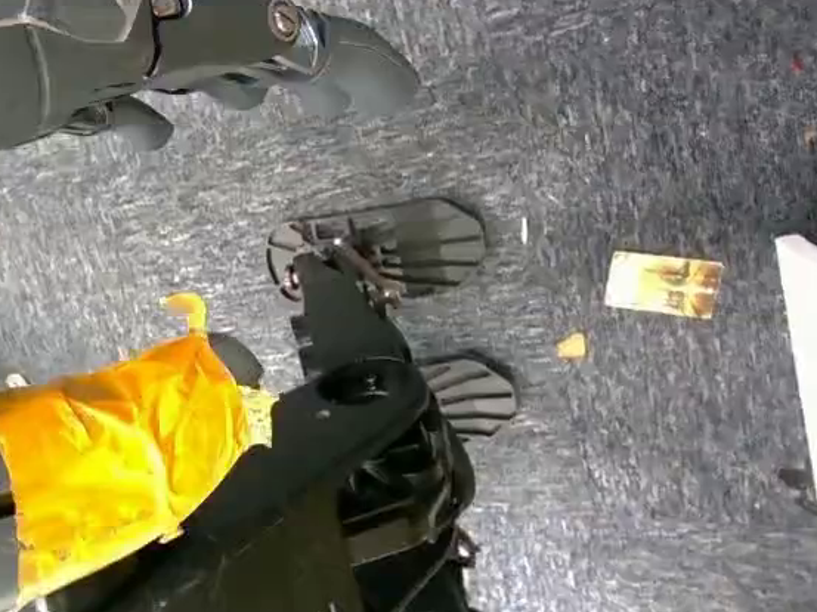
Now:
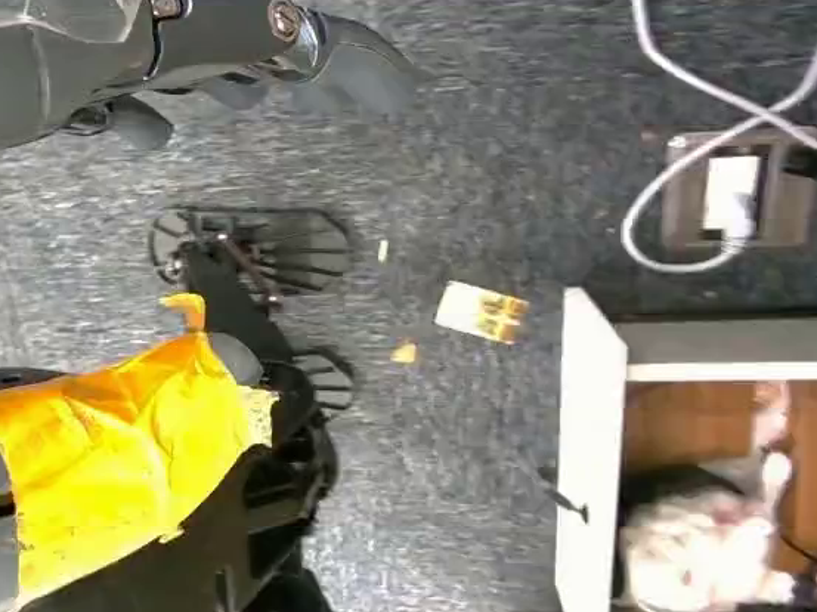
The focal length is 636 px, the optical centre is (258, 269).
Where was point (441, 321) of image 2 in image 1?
[611, 302]
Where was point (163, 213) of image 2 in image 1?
[276, 228]
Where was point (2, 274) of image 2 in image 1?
[135, 315]
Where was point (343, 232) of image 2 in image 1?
[473, 216]
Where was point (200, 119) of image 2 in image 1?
[298, 123]
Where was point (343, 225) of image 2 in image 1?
[472, 208]
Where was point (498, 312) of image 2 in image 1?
[684, 281]
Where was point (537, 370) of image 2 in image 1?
[753, 346]
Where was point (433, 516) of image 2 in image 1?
[645, 540]
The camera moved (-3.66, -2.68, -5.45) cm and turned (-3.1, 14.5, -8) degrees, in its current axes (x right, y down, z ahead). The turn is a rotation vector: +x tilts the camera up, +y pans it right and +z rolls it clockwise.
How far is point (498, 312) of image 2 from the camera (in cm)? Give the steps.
Same point in image 1: (684, 281)
Lens distortion: small
Corrected for the turn = (684, 281) rotated by (3.1, -14.5, 8) degrees = (478, 289)
Disparity in y = 289 − 312 = -23 px
Pixels from centre = 289 − 269 = 20 px
Depth = (focal length × move down − pixels from centre × move ahead) ÷ disparity = (636 × (-2.68) − 20 × (-5.45)) ÷ (-23) = (-1704.48 − (-109)) ÷ (-23) = -1595.48 ÷ (-23) = 69.4 cm
